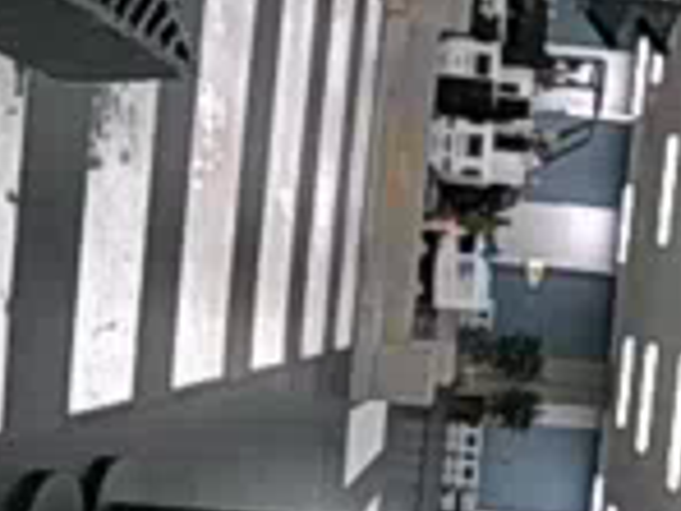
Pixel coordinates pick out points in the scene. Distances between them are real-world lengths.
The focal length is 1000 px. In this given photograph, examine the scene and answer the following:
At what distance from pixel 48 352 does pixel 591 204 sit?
33.121 feet

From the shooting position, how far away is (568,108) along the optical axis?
39.144ft

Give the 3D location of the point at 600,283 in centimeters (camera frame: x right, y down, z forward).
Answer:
(314.4, 31.8, 1178.9)

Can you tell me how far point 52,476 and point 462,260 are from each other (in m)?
7.194

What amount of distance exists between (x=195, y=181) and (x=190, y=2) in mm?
552

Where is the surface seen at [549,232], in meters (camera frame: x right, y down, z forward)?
(2.547, -0.290, 11.969)

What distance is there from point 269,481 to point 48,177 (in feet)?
8.381

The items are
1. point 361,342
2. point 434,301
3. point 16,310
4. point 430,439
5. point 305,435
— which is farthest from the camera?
point 430,439

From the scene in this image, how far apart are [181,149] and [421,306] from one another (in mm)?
6293

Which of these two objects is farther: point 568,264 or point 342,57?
point 568,264

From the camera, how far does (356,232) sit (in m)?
6.378

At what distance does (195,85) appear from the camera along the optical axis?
131.50 inches

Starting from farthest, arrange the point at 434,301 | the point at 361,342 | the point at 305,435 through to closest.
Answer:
the point at 434,301
the point at 361,342
the point at 305,435

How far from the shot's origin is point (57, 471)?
8.382 ft

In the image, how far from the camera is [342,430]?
21.676 ft

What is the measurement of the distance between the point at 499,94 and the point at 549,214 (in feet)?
8.228

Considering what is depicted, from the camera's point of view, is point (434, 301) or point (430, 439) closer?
point (434, 301)

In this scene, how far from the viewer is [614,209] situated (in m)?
11.789

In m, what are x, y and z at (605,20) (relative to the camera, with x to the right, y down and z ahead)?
(1.822, -1.624, 6.807)

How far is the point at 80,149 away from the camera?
8.532 ft

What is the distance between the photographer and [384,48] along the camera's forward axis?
22.527 ft

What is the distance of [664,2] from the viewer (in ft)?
21.610
